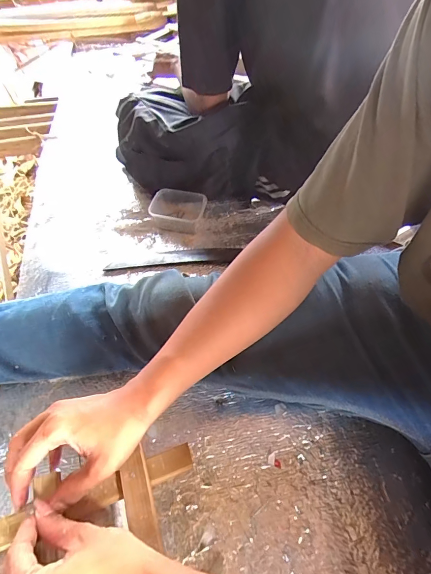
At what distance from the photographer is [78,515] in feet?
1.027

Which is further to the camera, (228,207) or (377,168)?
(228,207)

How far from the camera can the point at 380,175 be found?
0.267 m

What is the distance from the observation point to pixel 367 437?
1.435 feet

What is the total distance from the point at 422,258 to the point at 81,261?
55.6 cm

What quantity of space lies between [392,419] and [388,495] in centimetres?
10.3

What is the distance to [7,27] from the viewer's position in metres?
1.281

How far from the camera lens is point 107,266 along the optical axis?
0.633m

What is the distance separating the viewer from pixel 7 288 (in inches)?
45.84

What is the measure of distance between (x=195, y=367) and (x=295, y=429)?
0.189m

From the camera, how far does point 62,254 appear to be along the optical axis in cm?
66.0

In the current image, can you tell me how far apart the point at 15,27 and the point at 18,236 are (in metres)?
0.785

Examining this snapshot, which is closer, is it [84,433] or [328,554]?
[84,433]

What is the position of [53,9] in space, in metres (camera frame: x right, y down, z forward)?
(-0.588, -1.013, 1.233)

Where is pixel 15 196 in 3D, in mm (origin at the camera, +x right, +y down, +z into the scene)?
(-863, -390, 1463)

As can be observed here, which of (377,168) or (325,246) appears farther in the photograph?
(325,246)

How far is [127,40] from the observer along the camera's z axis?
4.238 ft

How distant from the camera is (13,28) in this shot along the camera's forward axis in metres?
1.284

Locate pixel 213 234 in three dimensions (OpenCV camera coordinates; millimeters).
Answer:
(-4, -105, 679)

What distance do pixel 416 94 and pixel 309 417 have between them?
0.379 meters

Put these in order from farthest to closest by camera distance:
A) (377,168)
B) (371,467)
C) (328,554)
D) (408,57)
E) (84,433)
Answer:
(371,467)
(328,554)
(84,433)
(377,168)
(408,57)

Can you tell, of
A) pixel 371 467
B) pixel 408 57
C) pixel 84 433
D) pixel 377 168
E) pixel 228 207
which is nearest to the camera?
pixel 408 57

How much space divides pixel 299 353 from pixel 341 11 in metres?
0.454
